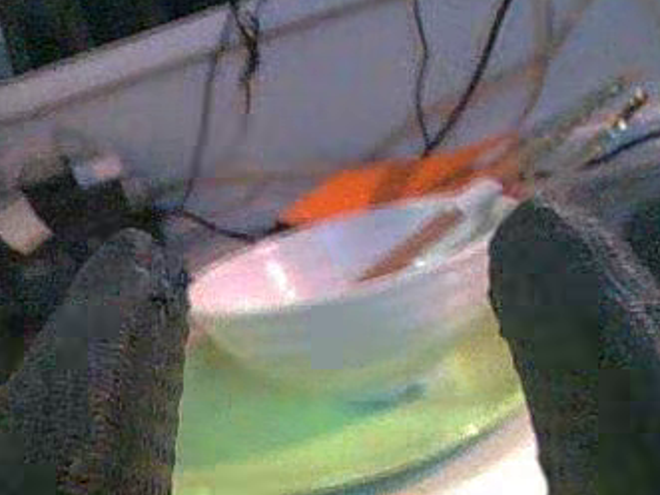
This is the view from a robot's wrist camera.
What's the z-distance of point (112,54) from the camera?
80.7 cm

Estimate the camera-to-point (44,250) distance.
75.0 cm

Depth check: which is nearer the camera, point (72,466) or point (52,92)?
Point (72,466)

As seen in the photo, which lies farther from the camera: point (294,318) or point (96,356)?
Point (294,318)

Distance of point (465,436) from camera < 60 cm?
Yes

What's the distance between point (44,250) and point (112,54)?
21.4 cm

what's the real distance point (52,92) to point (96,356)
83.5 cm

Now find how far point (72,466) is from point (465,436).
26.5 cm

